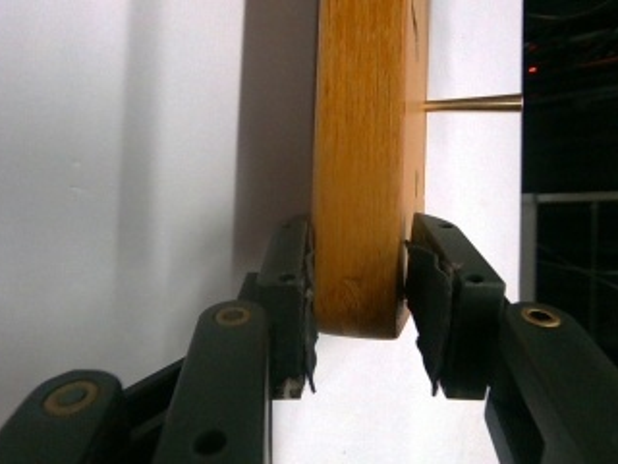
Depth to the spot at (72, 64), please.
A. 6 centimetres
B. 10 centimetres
B.
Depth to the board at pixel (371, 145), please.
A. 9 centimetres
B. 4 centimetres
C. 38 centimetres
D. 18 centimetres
A.
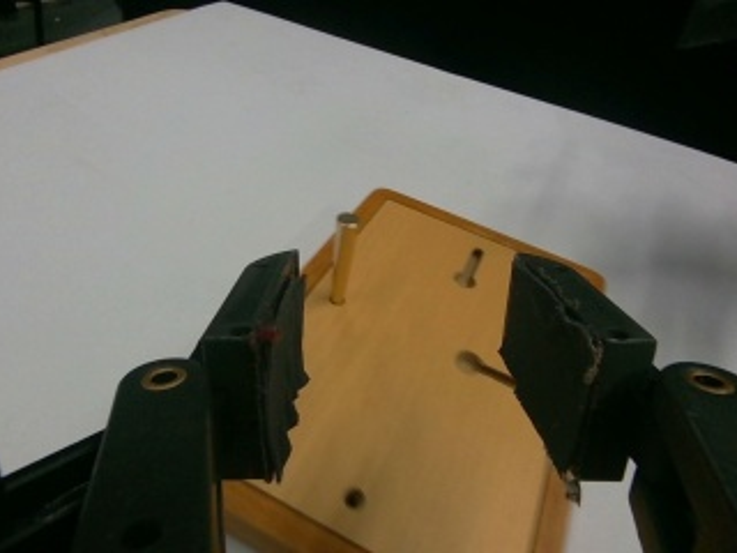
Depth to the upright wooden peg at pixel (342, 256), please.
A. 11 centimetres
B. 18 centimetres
B.
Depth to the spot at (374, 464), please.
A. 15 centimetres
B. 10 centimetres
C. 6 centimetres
A.
